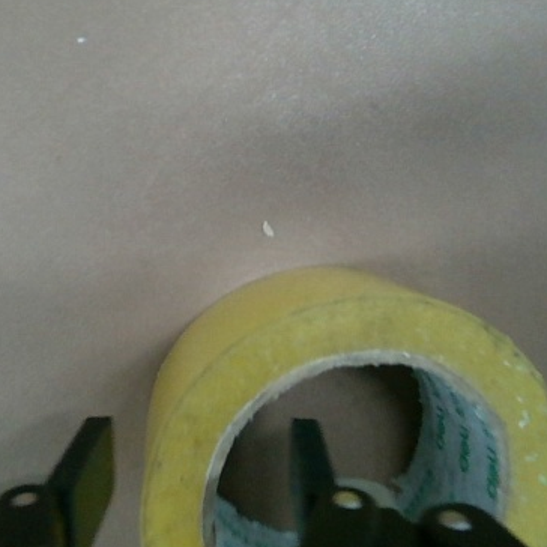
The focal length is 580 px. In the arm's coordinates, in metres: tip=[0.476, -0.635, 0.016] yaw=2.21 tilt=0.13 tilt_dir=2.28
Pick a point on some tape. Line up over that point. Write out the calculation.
Tape: at (352, 343)
Spot straight below the gripper: (199, 471)
Gap right in the picture ≈ 0.036 m
Gap up in the picture ≈ 0.040 m
Picture right, in the arm's axes = (cos(yaw), sin(yaw)) = (cos(2.21), sin(2.21)) = (-0.597, 0.803)
Picture up, in the arm's axes = (-sin(yaw), cos(yaw)) = (-0.803, -0.597)
Move = gap right × picture right + gap up × picture up = 0.036 × (-0.597, 0.803) + 0.040 × (-0.803, -0.597) = (-0.054, 0.005) m
New position = tip + move = (0.476, -0.635) + (-0.054, 0.005) = (0.422, -0.630) m
Length of the move = √((-0.054)² + 0.005²) = 0.054 m
Lined up to begin with (within 0.02 m)? 0.054 ≥ 0.02, so no
